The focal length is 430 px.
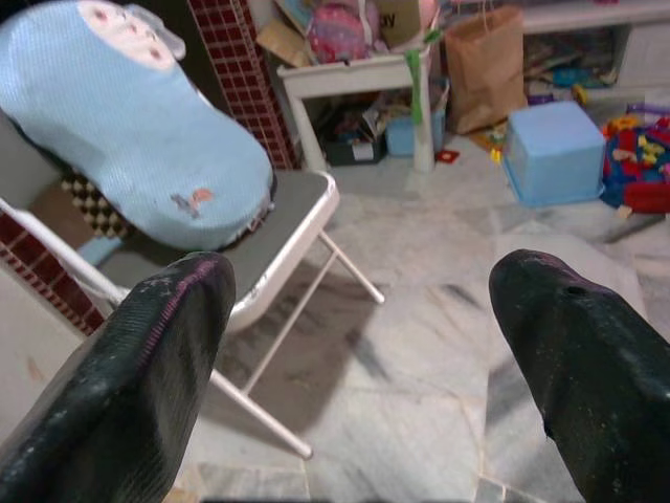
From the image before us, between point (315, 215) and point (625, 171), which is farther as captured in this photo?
point (625, 171)

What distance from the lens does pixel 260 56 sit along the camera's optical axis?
4.506 ft

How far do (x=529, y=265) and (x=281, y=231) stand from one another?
0.68m

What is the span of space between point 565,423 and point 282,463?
894 mm

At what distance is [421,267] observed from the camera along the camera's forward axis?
1164 millimetres

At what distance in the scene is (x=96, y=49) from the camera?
27.23 inches

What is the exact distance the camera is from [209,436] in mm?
932

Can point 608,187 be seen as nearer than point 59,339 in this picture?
No

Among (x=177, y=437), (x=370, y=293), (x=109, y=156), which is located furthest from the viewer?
(x=370, y=293)

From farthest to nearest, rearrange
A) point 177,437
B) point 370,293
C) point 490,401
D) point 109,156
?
point 370,293
point 490,401
point 109,156
point 177,437

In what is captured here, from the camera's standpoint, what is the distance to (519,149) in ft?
4.12

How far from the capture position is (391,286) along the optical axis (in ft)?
3.73

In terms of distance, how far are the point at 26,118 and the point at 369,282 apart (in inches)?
29.65

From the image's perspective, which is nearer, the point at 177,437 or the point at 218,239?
the point at 177,437

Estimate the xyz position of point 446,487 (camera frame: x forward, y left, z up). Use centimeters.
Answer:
(77.3, -20.0, -43.3)

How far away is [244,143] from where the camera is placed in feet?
2.67

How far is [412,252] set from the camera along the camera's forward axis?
1.22 metres

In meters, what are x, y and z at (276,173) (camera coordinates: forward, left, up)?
(0.895, 0.127, 0.162)

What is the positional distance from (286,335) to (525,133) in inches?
35.35

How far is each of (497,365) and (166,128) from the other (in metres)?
0.81

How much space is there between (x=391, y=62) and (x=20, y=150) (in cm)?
99.3

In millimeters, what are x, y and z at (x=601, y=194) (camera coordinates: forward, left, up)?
(1208, -755, 161)

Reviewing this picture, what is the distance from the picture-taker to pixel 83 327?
0.85m
